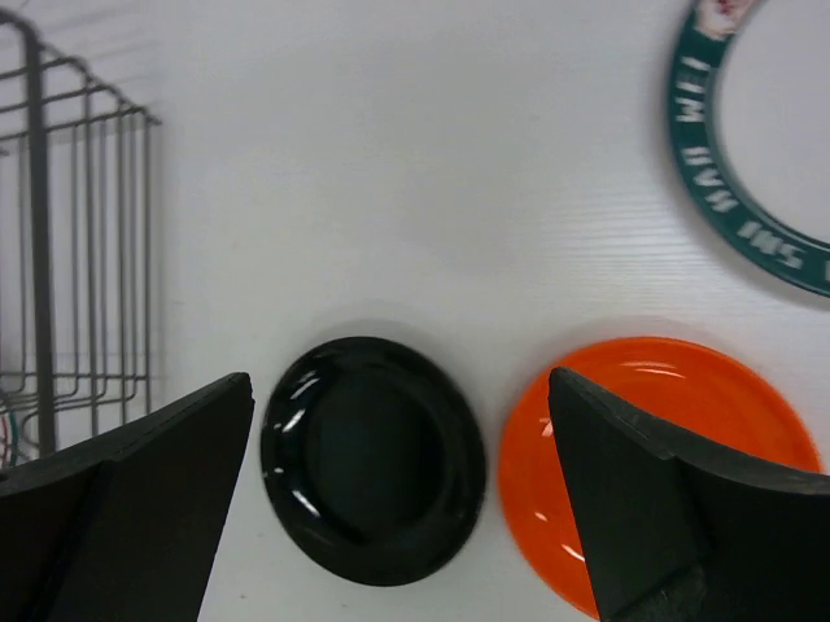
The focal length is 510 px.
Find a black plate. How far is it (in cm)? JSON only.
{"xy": [372, 450], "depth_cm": 31.5}
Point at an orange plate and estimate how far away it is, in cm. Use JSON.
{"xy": [690, 385], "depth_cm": 25.6}
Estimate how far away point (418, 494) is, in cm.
30.5
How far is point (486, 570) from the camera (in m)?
0.298
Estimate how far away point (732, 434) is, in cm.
25.2
